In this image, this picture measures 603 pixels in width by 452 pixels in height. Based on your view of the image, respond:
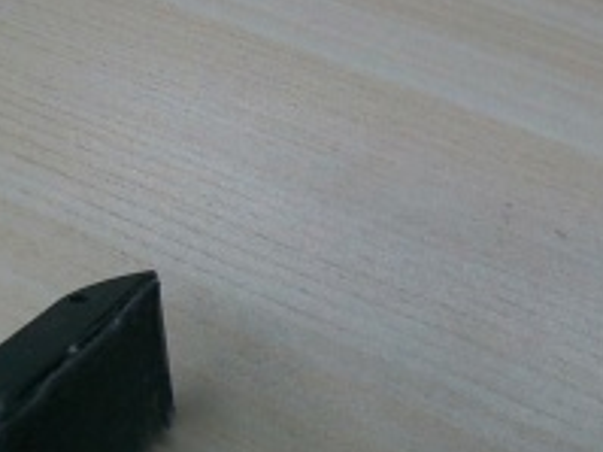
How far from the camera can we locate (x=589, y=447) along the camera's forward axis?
3.66 inches

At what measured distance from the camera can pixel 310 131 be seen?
0.127 m

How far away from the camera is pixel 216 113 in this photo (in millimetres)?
132

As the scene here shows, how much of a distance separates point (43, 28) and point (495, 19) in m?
0.094

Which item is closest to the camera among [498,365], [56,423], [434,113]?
[56,423]

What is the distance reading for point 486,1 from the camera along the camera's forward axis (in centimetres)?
13.9

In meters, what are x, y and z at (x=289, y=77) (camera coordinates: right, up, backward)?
(-0.002, 0.029, -0.135)

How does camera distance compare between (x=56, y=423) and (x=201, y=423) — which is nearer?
(x=56, y=423)

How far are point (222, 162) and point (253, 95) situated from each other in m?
0.016

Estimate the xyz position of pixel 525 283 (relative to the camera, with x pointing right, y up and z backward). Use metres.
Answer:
(0.038, -0.010, -0.107)

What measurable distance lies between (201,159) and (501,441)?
0.073 meters

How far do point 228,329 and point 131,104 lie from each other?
5.2 centimetres

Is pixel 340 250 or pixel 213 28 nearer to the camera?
pixel 340 250

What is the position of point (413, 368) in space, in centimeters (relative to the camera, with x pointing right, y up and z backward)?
(1.8, -2.3, -10.3)

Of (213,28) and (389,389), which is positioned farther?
(213,28)

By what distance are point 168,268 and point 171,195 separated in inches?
0.56

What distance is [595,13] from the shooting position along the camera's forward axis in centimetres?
13.4

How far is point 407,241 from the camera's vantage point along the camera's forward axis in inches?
4.47

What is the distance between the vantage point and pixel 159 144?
0.428ft

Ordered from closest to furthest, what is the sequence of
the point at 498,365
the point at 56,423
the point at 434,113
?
the point at 56,423, the point at 498,365, the point at 434,113

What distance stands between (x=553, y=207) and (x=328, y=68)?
0.053 meters

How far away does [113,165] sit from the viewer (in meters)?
0.129

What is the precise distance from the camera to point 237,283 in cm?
11.4
